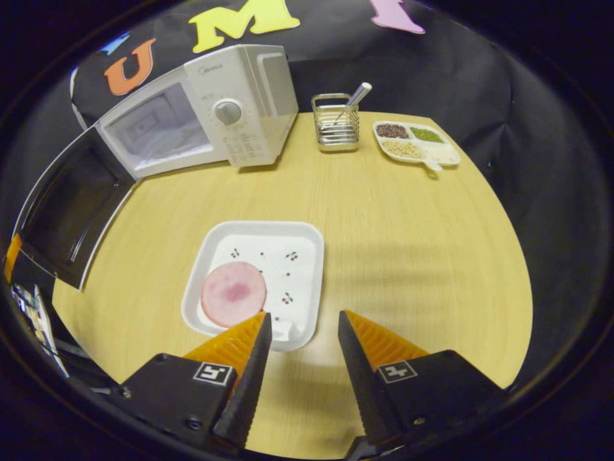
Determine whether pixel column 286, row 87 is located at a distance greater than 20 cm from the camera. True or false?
True
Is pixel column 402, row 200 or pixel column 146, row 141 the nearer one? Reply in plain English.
It's pixel column 402, row 200.
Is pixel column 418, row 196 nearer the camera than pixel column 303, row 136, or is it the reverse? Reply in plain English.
pixel column 418, row 196
